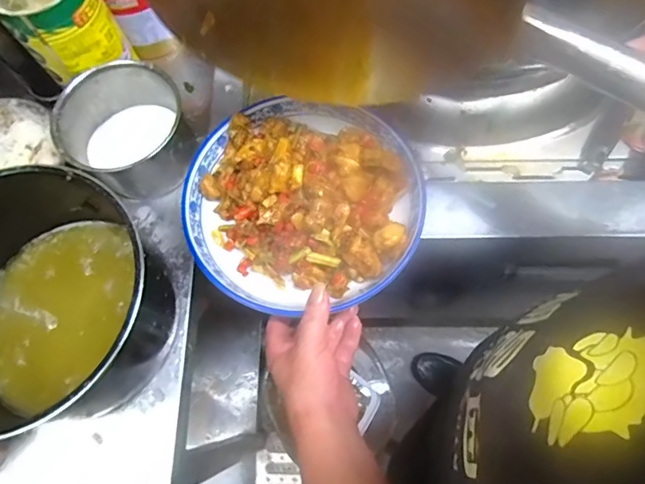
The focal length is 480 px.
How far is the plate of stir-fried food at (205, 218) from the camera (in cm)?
50.2
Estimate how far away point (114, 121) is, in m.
0.496
